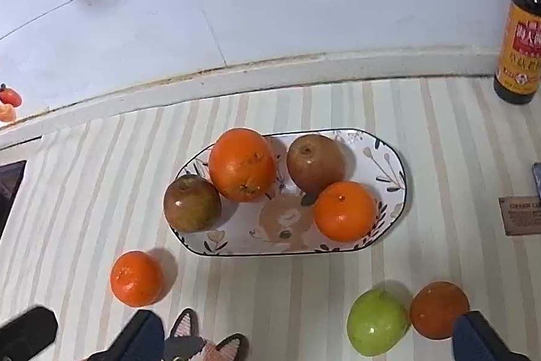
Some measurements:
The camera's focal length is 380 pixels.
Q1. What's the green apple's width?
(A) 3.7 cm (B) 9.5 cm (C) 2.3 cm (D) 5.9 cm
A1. (D)

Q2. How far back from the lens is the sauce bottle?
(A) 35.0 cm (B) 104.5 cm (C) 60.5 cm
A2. (A)

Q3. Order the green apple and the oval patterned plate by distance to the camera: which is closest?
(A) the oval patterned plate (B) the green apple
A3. (B)

